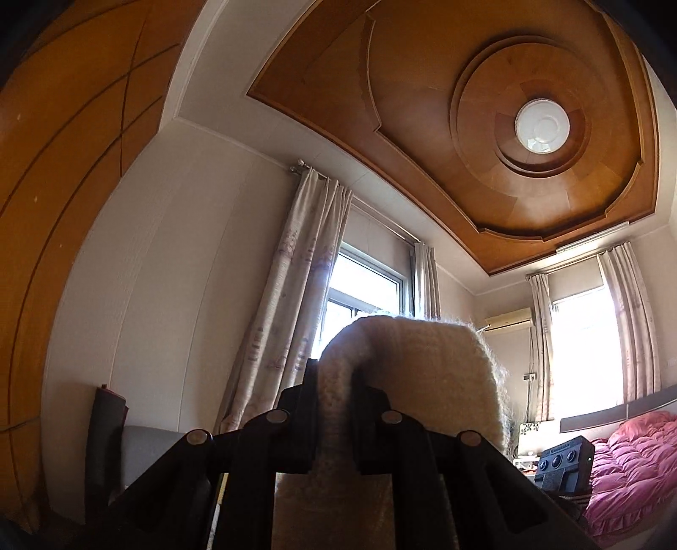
**Question:** Now determine: pixel column 241, row 268 or pixel column 359, row 251, which is farther from the camera?
**Answer:** Pixel column 359, row 251.

**Question:** Find the difference in distance from the camera, pixel column 526, row 268 versus pixel column 361, row 191.
**Answer:** 59 cm.

**Question:** Depth of pixel column 527, row 365 from the viewer?
**Answer:** 244 cm.

